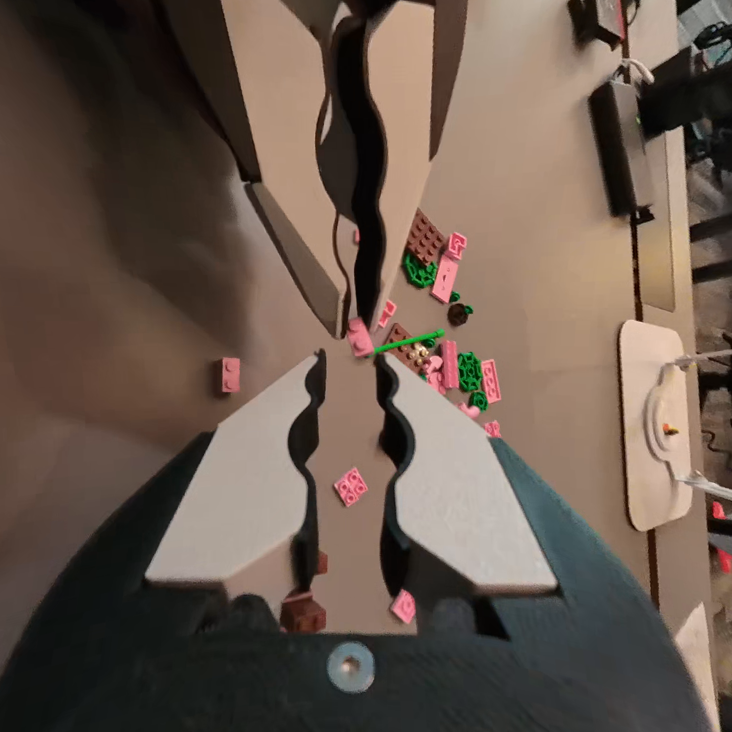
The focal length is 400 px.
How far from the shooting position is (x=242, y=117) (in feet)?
0.366

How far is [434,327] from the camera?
11.12 inches

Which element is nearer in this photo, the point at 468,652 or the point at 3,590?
the point at 468,652

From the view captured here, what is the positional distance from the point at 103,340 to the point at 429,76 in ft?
0.522

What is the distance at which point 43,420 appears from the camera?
6.01 inches

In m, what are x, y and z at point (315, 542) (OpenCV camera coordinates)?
(-0.010, 0.034, 0.075)

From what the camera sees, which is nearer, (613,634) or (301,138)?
(613,634)

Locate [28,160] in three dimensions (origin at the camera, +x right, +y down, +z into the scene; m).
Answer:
(-0.136, -0.082, 0.162)

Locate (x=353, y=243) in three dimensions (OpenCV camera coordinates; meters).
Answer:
(-0.008, -0.074, 0.250)

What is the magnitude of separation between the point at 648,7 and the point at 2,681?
0.823m

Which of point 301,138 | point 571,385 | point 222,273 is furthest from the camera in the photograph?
point 571,385

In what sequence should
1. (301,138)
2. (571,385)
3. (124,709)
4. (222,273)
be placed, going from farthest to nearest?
(571,385) → (222,273) → (301,138) → (124,709)

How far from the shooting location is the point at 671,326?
0.522 m

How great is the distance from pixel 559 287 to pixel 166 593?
1.306ft

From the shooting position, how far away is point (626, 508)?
415mm

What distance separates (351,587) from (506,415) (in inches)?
6.96

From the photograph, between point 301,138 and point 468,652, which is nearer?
point 468,652

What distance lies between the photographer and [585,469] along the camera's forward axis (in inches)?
14.81

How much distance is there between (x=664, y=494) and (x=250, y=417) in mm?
534

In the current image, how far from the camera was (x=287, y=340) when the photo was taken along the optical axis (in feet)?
0.714

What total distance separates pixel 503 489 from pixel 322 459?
154 mm

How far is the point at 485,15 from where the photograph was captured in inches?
13.93

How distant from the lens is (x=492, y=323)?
32.0cm
